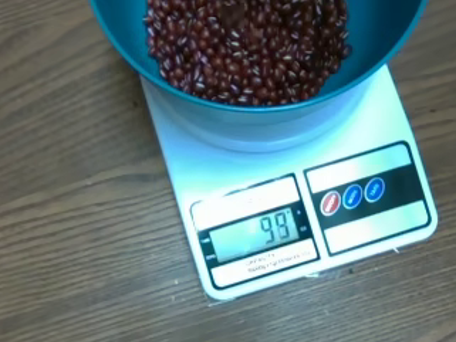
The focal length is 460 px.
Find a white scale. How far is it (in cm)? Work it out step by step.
Position in the image: (301, 190)
Opposite edges: (175, 193), (409, 125)
Apparent size = √((409 − 175)² + (193 − 125)²) = 244 px
True size ≈ 15.2 cm
Depth = focal length × true size / apparent size = 460 × 15.2 / 244 = 28.7 cm
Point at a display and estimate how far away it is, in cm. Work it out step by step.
Position in the image: (267, 230)
Opposite edges: (214, 247), (294, 222)
Apparent size = √((294 − 214)² + (247 − 222)²) = 84 px
True size ≈ 5.1 cm
Depth = focal length × true size / apparent size = 460 × 5.1 / 84 = 27.9 cm
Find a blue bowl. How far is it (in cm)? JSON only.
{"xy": [384, 3], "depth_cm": 25.0}
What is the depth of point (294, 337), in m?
0.29
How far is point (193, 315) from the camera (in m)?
0.29
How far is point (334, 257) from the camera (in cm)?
28.3
